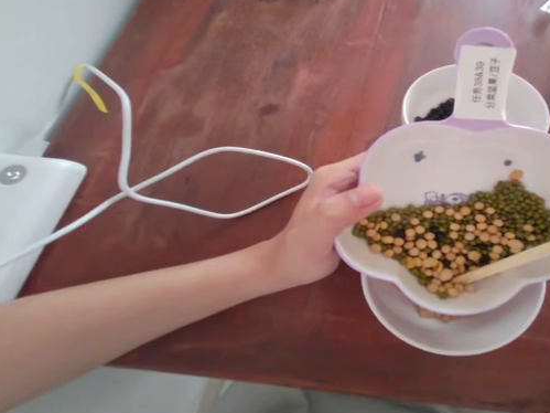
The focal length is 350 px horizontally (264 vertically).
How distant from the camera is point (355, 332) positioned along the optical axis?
289mm

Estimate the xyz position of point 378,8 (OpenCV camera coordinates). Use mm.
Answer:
(104, -285, 324)

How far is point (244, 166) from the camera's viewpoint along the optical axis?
327 millimetres

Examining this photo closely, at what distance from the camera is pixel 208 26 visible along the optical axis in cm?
36.1

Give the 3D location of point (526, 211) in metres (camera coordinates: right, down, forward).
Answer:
(0.157, 0.009, 0.194)

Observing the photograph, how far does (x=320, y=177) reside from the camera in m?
0.227

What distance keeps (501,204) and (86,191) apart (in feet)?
1.095

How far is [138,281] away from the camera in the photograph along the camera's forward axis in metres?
0.273

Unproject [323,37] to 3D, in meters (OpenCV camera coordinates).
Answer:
(0.044, -0.231, 0.331)

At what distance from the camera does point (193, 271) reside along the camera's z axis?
0.267 metres

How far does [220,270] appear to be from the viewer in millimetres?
262

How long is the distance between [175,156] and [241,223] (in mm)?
101

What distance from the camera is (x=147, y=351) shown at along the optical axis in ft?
1.073

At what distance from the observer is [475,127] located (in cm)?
15.7
